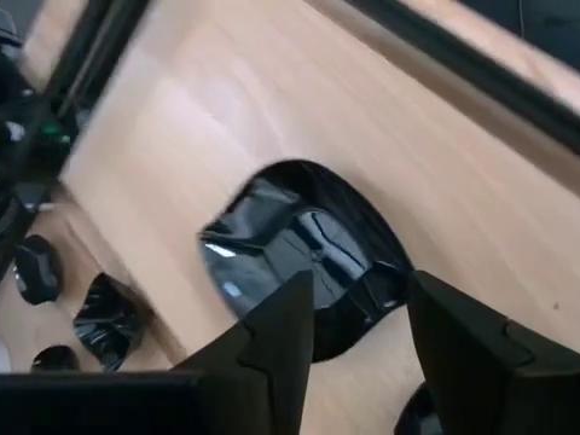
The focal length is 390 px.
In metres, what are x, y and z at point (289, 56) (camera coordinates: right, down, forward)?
(0.000, -0.084, 0.204)

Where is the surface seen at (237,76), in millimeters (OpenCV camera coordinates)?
(-28, -78, 221)

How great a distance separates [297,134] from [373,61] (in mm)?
51

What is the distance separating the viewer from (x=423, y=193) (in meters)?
0.17

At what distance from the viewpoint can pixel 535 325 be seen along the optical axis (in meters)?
0.14

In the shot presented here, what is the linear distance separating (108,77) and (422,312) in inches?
20.47

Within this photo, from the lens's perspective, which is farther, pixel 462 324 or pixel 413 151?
pixel 413 151

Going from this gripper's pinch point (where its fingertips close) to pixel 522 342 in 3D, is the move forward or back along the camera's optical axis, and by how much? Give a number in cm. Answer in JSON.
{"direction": "back", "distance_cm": 4.6}

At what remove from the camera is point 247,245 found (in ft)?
0.61

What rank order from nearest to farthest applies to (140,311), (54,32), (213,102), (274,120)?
1. (274,120)
2. (213,102)
3. (140,311)
4. (54,32)

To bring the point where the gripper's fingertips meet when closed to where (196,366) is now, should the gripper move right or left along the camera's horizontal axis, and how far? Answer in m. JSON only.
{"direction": "left", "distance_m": 0.035}

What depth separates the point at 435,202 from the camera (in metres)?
0.17

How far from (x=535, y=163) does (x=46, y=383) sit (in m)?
0.17

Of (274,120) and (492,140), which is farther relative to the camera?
(274,120)

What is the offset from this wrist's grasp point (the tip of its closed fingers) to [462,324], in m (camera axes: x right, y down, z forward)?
(0.010, 0.001, -0.038)

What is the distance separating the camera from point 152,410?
3.7 cm

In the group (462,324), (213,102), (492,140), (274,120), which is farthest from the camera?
(213,102)

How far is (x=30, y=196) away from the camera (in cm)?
54.3

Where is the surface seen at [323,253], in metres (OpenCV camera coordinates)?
(0.014, 0.015, 0.163)

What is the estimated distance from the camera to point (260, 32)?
213 mm

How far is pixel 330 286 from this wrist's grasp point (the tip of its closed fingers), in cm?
5.2

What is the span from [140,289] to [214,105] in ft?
0.41

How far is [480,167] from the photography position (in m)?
0.16

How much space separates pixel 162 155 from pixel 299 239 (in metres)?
0.12

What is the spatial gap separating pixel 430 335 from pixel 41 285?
0.57 metres

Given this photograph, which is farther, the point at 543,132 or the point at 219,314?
the point at 543,132

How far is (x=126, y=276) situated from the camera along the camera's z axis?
484 mm
